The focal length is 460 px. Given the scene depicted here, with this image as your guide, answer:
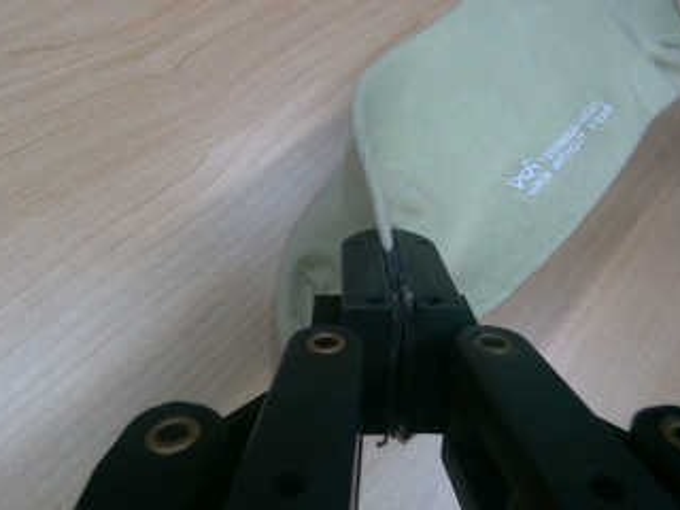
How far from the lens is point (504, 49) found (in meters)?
0.15

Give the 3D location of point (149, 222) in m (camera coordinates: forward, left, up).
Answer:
(0.190, 0.078, 0.014)

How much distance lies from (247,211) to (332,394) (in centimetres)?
15.0

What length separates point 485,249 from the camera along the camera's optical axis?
11.9 centimetres

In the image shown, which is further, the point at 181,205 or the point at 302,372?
the point at 181,205

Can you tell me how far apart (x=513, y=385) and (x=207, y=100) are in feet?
0.66

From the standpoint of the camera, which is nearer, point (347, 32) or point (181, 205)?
point (181, 205)

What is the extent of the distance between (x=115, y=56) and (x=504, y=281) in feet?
0.68

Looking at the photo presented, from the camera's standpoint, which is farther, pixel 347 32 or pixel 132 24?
pixel 347 32

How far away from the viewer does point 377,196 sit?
0.10 meters

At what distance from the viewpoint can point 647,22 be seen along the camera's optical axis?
0.17 metres

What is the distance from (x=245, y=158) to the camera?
0.21 m

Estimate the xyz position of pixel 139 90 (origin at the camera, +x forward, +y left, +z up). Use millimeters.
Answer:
(215, 94, 77)

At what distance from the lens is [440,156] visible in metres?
0.13

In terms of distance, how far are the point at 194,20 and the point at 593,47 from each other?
0.19m

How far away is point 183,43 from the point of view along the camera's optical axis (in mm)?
232

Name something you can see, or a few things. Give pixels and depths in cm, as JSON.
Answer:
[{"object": "cloth", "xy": [421, 137], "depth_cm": 12.6}]

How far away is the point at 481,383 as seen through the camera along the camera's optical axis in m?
0.06
